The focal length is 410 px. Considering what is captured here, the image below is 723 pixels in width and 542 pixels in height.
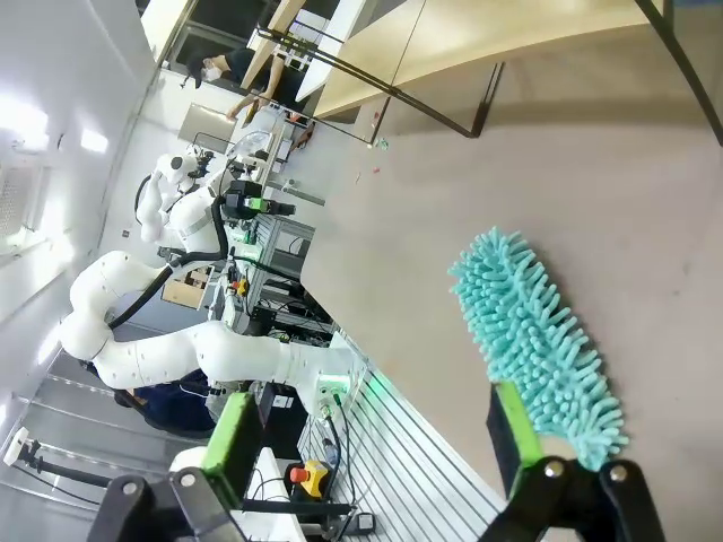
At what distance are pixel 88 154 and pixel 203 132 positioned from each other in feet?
7.677

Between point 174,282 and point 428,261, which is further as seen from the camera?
point 174,282

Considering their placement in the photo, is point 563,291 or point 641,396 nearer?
point 641,396

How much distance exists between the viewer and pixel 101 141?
4.263 meters

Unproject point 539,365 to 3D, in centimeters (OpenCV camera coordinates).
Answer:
(17.4, 8.3, 37.0)

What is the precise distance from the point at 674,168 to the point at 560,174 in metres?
0.148

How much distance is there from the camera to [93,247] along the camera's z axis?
547.0cm

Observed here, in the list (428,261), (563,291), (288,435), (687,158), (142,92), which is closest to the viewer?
(687,158)

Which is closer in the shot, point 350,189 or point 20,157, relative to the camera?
point 350,189

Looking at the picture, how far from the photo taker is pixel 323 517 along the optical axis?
884 millimetres

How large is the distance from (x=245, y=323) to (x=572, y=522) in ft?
9.081

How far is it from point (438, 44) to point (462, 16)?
0.157 feet

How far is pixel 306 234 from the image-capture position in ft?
8.153

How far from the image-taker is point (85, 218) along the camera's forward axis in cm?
464.0

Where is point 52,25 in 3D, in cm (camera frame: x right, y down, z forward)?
(-230.6, -190.5, 195.8)

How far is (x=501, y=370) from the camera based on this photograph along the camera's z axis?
1.367 feet

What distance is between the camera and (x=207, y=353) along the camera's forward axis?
84.6 centimetres

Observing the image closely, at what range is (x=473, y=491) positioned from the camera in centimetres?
57.4

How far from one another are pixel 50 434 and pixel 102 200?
3538 mm

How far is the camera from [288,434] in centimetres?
232.4

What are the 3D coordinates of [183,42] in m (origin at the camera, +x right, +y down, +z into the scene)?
(-2.924, -3.913, 5.466)

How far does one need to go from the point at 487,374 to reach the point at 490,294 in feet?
0.313

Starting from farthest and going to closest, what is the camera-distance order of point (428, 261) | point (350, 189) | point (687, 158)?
1. point (350, 189)
2. point (428, 261)
3. point (687, 158)
